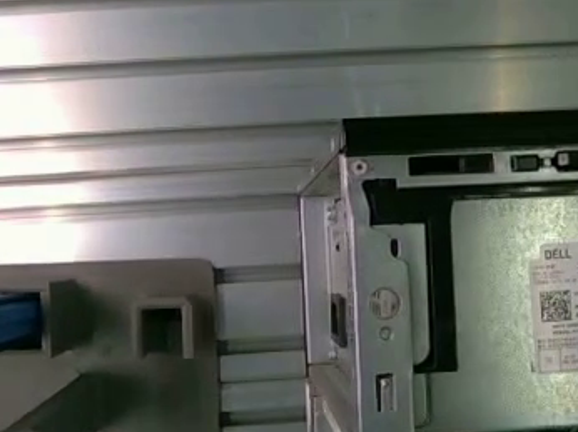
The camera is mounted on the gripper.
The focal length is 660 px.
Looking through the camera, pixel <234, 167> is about 37 centimetres away.
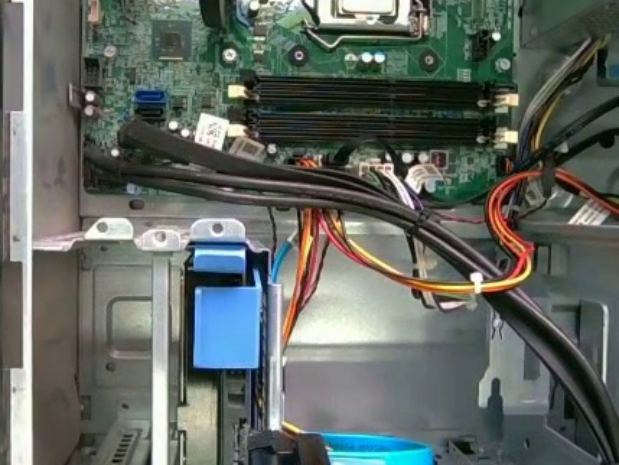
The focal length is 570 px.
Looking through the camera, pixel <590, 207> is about 31 centimetres away.
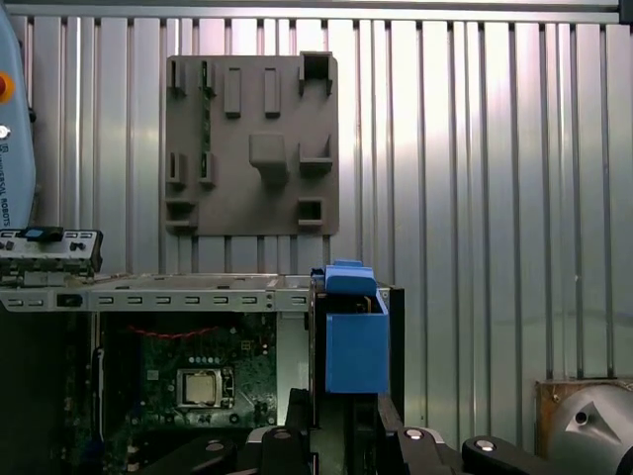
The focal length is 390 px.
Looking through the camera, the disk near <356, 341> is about 12 centimetres away.
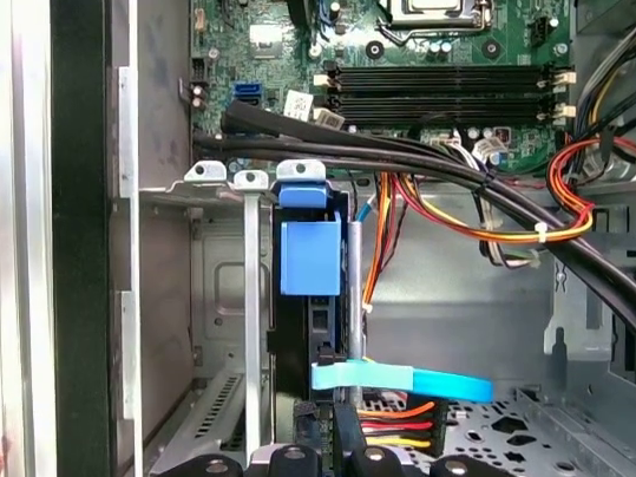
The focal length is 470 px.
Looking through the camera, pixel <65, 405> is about 15 centimetres away.
